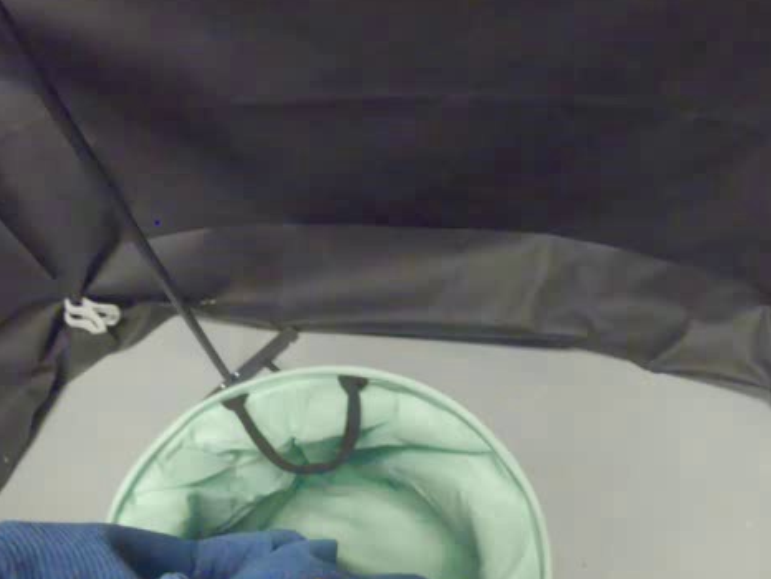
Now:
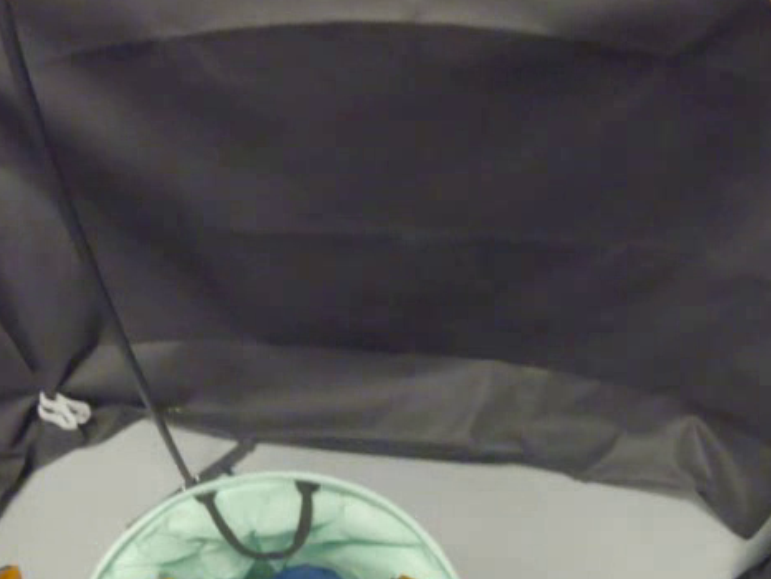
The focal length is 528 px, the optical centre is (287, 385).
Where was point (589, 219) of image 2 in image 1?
[650, 82]
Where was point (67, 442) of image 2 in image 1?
[98, 347]
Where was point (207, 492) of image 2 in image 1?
[238, 395]
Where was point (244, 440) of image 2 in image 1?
[284, 330]
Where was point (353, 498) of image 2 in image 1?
[407, 395]
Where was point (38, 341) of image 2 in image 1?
[56, 246]
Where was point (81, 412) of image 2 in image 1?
[110, 314]
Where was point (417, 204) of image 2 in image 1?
[455, 62]
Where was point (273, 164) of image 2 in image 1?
[284, 28]
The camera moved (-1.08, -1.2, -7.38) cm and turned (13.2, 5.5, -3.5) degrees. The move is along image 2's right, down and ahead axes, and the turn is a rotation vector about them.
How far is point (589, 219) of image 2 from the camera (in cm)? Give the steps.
Match in image 1: (650, 82)
Lens distortion: too large to triangulate
Depth by eye ≈ 58.0 cm
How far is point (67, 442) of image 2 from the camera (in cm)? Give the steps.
Match in image 1: (98, 347)
Lens distortion: too large to triangulate
Depth by eye ≈ 101.5 cm
